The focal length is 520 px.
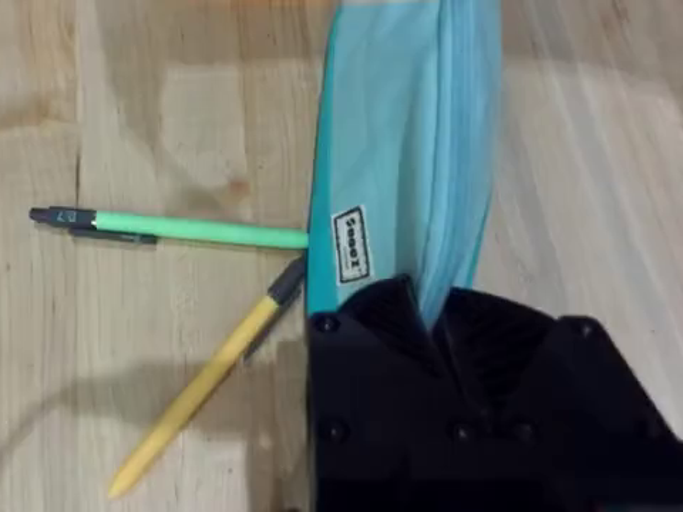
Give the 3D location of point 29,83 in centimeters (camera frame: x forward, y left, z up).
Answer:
(27.9, 17.6, 9.7)

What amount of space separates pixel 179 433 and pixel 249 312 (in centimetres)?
6.6

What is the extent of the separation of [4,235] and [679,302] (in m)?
0.356

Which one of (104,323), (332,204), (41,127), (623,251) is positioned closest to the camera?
(332,204)

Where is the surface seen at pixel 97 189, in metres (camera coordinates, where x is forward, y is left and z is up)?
(0.266, 0.130, 0.035)

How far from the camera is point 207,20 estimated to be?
0.307 meters

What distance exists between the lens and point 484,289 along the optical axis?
280mm

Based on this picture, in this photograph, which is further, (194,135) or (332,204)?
(194,135)

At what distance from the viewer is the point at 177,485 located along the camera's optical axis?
0.755 feet

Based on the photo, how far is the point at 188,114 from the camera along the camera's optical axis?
0.287 meters

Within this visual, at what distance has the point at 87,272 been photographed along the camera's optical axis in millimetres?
253

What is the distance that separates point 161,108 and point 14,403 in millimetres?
170

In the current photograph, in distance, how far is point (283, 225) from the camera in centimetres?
27.5

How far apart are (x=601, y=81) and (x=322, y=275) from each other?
0.228 m

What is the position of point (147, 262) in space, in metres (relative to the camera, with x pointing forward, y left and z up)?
(0.259, 0.100, -0.003)

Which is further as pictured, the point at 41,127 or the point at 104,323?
the point at 41,127

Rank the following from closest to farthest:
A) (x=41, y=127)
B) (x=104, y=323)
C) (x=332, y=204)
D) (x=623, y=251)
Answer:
(x=332, y=204) → (x=104, y=323) → (x=41, y=127) → (x=623, y=251)

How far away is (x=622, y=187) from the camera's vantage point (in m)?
0.312

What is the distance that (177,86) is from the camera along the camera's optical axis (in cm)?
29.1

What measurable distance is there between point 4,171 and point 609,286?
32.9 cm

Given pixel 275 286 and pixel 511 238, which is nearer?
pixel 275 286

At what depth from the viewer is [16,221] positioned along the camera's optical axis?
0.255m

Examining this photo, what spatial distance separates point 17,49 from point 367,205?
231mm
